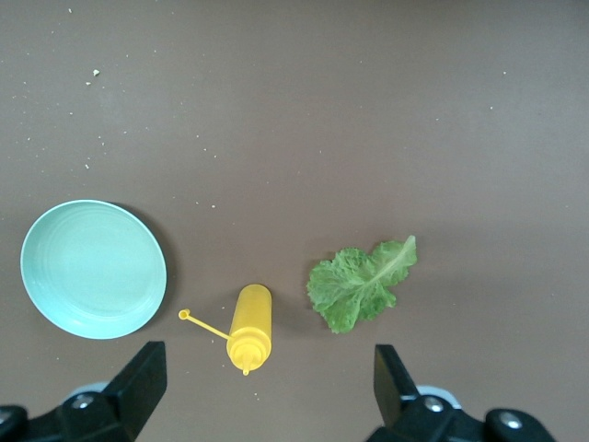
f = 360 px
From this camera angle, which side of the green lettuce leaf should you avoid searching to find the yellow squeeze bottle at <248, 338>: right or left?
right
In photo terms, if a rope tied to the mint green plate at <93, 264> is pulled leftwards, does the mint green plate at <93, 264> move away from the centre or toward the centre?
away from the centre
Would moving the yellow squeeze bottle at <248, 338> rightward in the camera view bring it horizontally closer to the green lettuce leaf?
yes
Would a person facing the camera need to reach to their left to get the mint green plate at <93, 264>?
no
